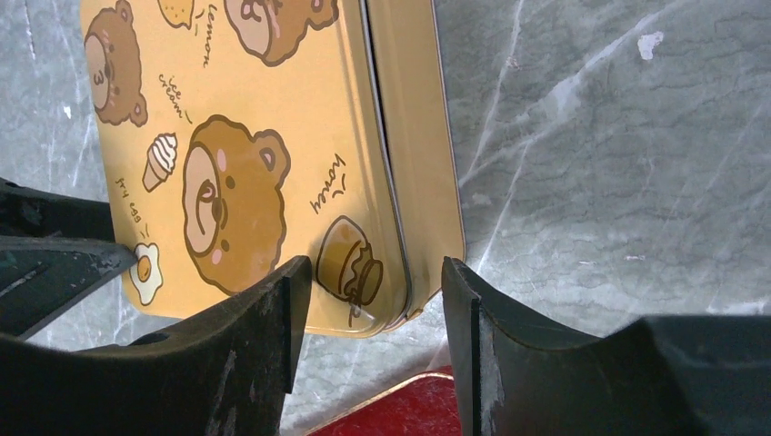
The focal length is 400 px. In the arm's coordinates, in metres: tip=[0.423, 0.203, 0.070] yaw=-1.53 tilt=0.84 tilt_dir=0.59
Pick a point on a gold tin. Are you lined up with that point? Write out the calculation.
Gold tin: pixel (268, 99)
Where the gripper would land if it went straight down: (377, 265)
Offset right in the image ≈ -0.042 m
Offset up in the image ≈ 0.062 m
Image right, in the arm's axes = (cos(yaw), sin(yaw)) = (cos(-1.53), sin(-1.53)) = (0.041, -0.999)
Image up, in the arm's axes = (-sin(yaw), cos(yaw)) = (0.999, 0.041)
Move = offset right × image right + offset up × image up = -0.042 × (0.041, -0.999) + 0.062 × (0.999, 0.041) = (0.060, 0.045) m
Target = tip + move = (0.423, 0.203) + (0.060, 0.045) = (0.483, 0.248) m
Distance to move = √(0.060² + 0.045²) = 0.075 m
Lined up (within 0.02 m)? 0.075 ≥ 0.02, so no
